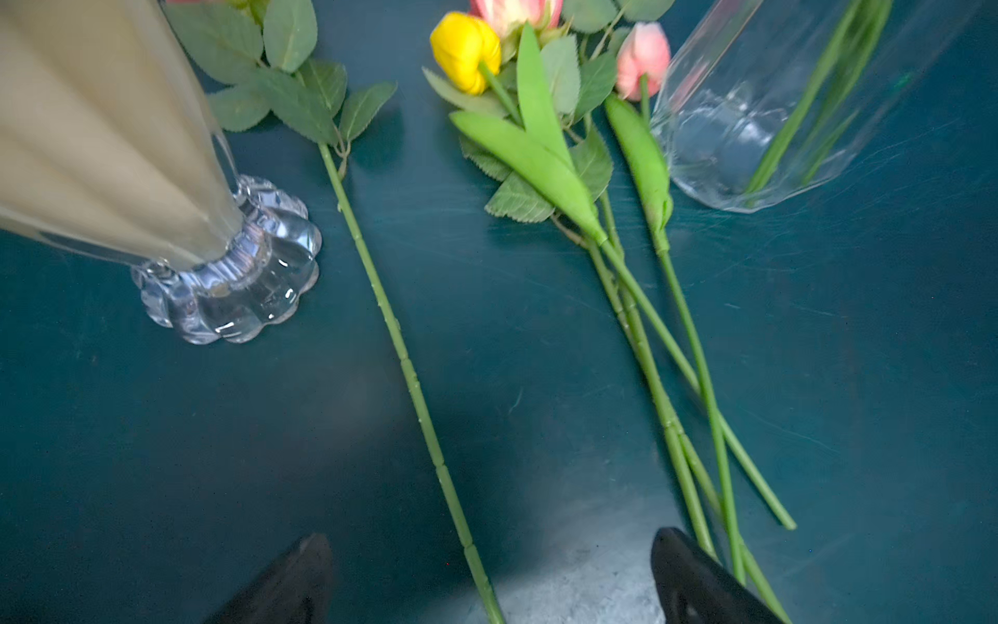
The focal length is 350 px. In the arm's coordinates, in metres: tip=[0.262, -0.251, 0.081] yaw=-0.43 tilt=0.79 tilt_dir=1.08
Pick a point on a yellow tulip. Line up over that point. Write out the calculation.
Yellow tulip: pixel (462, 40)
Where the gripper would land: (483, 498)
Error right in the picture ≈ -0.014 m
Error up in the picture ≈ 0.219 m
Picture right, in the arm's axes = (cos(yaw), sin(yaw)) = (cos(-0.43), sin(-0.43)) = (0.909, -0.417)
Picture up, in the arm's axes = (-sin(yaw), cos(yaw)) = (0.417, 0.909)
Move = error right × picture right + error up × picture up = -0.014 × (0.909, -0.417) + 0.219 × (0.417, 0.909) = (0.079, 0.205) m
New position = tip + move = (0.262, -0.251) + (0.079, 0.205) = (0.341, -0.046) m
Distance to move = √(0.079² + 0.205²) = 0.220 m
Lined up before moving (within 0.02 m)? 0.220 ≥ 0.02, so no
